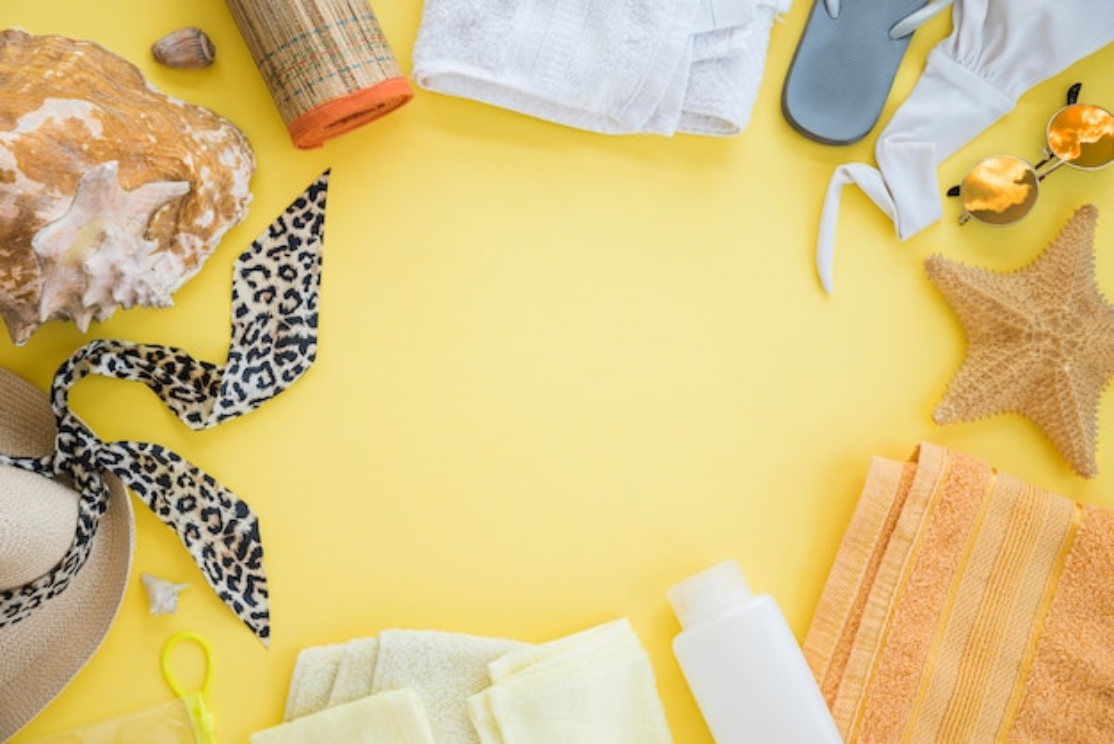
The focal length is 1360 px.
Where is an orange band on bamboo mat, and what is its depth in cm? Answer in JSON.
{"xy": [347, 113], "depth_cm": 85.1}
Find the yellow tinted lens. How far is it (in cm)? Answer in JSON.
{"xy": [999, 189], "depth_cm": 89.6}
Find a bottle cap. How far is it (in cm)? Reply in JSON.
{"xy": [709, 593], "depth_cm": 85.0}
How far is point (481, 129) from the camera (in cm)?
91.2
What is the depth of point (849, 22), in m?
0.904
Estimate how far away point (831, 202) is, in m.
0.903
